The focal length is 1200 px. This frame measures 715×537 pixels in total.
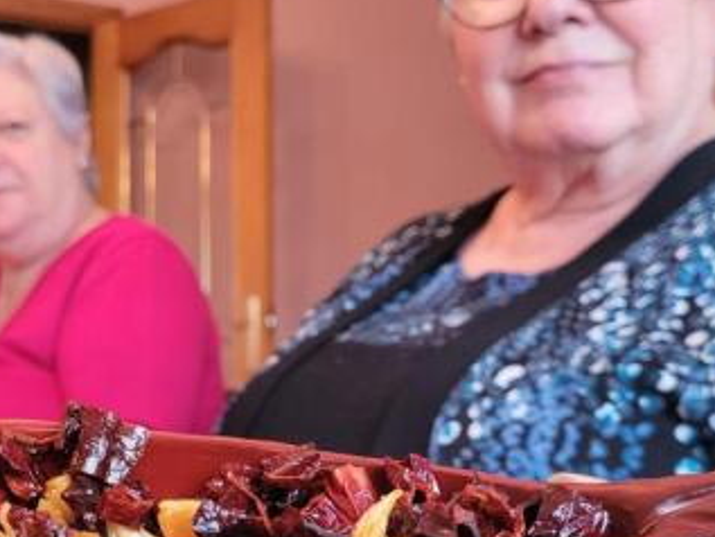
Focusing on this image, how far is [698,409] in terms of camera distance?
0.66 meters

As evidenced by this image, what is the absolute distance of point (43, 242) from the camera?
5.27 ft

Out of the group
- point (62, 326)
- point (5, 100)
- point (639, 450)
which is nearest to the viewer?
point (639, 450)

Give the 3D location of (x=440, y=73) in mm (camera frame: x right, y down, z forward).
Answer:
(288, -681, 4227)

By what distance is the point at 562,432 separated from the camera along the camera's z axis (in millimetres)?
687

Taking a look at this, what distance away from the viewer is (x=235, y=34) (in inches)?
126

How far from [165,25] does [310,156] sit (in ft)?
2.37

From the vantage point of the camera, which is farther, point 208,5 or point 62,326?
point 208,5

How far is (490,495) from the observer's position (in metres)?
0.38

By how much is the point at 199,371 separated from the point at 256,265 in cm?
179

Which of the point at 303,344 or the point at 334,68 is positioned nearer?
the point at 303,344

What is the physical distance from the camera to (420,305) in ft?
3.04

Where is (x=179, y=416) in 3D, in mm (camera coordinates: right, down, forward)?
(-204, 169, 1360)

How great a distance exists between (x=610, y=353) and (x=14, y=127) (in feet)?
3.80

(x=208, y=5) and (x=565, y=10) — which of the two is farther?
(x=208, y=5)

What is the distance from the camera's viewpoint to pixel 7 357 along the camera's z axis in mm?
1388

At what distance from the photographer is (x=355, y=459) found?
0.41 meters

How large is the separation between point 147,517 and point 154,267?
1035 mm

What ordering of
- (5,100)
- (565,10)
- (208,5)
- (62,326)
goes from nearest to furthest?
(565,10)
(62,326)
(5,100)
(208,5)

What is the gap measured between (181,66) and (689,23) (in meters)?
2.77

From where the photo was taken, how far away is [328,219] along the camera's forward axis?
3893 millimetres

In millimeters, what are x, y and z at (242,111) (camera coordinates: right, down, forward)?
(-306, -416, 3172)

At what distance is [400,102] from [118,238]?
2750mm
